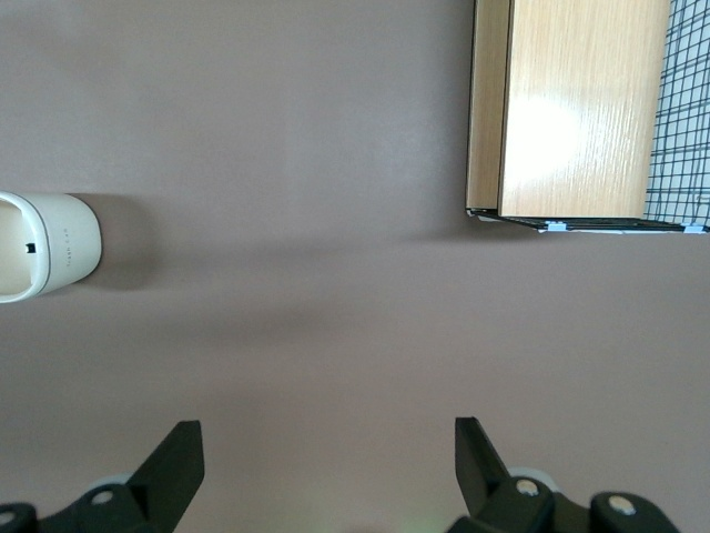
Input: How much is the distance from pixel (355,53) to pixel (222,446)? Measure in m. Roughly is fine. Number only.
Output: 0.61
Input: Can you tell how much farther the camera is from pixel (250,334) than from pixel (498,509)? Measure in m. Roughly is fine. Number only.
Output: 0.55
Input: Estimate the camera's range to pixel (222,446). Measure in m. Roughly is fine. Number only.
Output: 0.67
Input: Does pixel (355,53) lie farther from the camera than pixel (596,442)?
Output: No
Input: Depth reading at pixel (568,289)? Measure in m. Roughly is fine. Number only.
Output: 0.63
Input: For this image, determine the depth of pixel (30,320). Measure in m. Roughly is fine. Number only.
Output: 0.63
